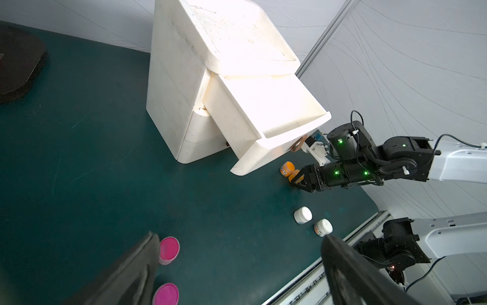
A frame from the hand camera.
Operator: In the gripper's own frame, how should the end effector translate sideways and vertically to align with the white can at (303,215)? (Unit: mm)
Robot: right 157 mm, down 247 mm
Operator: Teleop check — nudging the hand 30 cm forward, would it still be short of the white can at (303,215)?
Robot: no
